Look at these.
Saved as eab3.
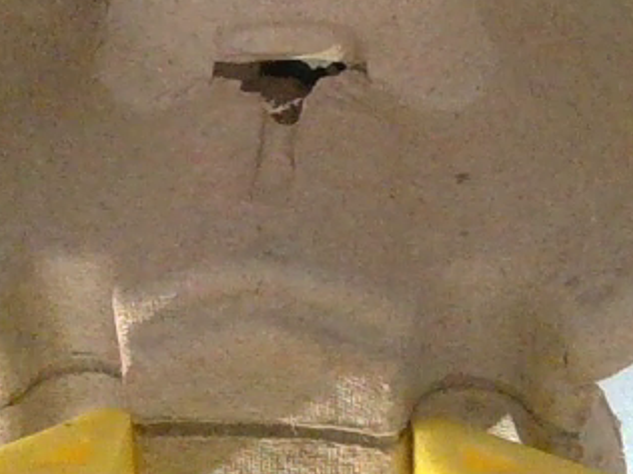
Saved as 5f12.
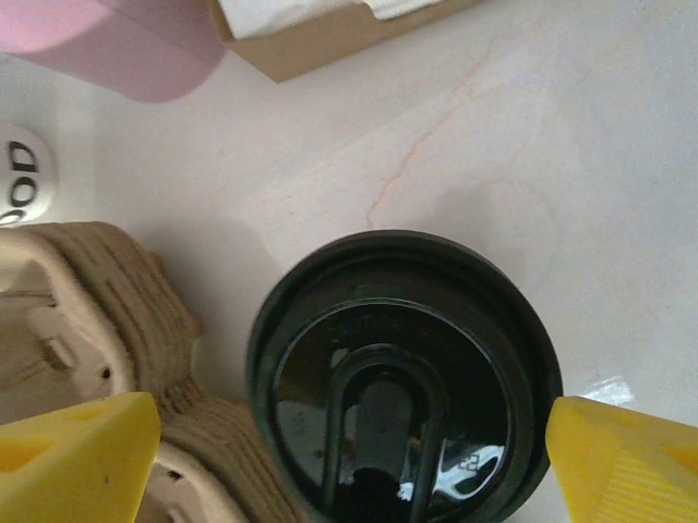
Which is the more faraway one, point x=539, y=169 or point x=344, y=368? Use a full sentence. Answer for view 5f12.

Between point x=539, y=169 and point x=344, y=368, the more distant from the lens is point x=539, y=169.

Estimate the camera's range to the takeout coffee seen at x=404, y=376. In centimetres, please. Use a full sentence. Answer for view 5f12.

The depth of the takeout coffee seen at x=404, y=376 is 10 cm.

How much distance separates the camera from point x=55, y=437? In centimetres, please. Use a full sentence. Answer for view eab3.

The camera sees point x=55, y=437 at a depth of 8 cm.

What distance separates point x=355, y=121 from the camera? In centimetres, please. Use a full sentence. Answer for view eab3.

Seen from the camera, point x=355, y=121 lies at a depth of 10 cm.

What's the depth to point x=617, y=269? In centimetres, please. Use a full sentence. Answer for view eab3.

Point x=617, y=269 has a depth from the camera of 9 cm.

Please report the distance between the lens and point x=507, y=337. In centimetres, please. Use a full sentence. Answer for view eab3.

Point x=507, y=337 appears at a camera distance of 9 cm.

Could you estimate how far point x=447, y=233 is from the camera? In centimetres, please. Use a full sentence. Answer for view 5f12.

Seen from the camera, point x=447, y=233 lies at a depth of 22 cm.

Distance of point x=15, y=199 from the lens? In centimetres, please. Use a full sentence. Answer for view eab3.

The depth of point x=15, y=199 is 9 cm.

